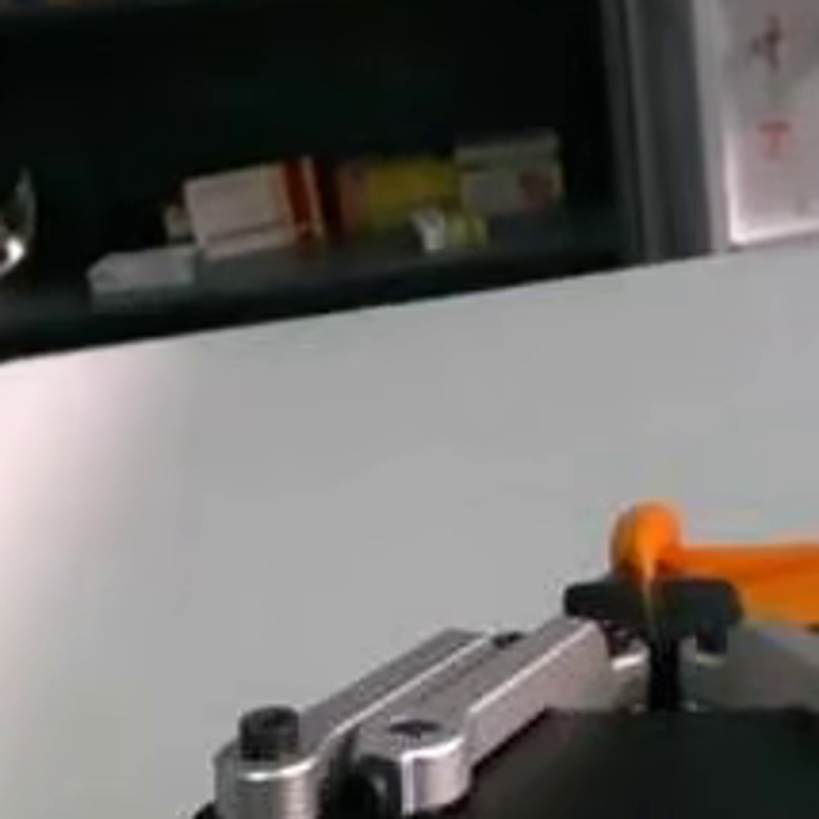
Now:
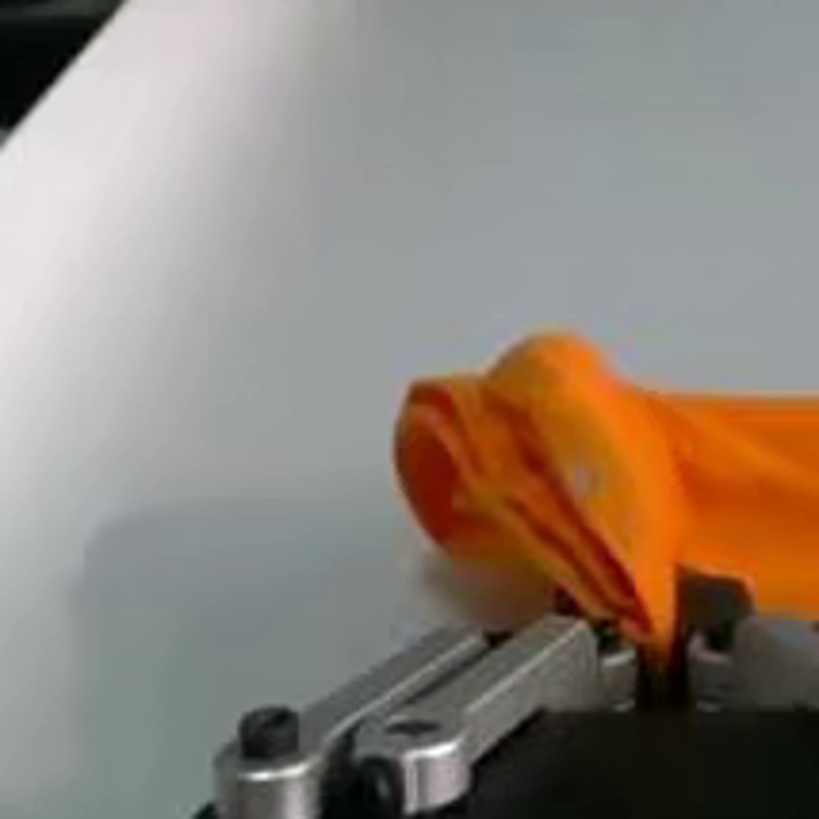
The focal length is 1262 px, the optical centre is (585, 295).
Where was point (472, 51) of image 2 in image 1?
[303, 448]
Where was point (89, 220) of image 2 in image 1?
out of view
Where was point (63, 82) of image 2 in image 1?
out of view
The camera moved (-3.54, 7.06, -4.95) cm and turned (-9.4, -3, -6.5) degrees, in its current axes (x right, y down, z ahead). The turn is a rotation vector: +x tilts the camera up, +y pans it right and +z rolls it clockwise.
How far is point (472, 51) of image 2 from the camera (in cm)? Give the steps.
In image 1: (303, 448)
Lens distortion: small
Corrected for the turn = (303, 448) rotated by (9.4, 3, 6.5) degrees = (369, 211)
Shift in y = 211 - 51 = 160 px
Pixels from centre = 211 - 295 = -84 px
Depth = (focal length * move down - pixels from centre * move ahead) / shift = (1262 * 7.06 - (-84) * (-4.95)) / 160 = (8909.72 - 415.8) / 160 = 8493.92 / 160 = 53.1 cm
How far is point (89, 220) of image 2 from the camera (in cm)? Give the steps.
In image 1: out of view, so can't triangulate
Depth by eye ≈ 41.4 cm
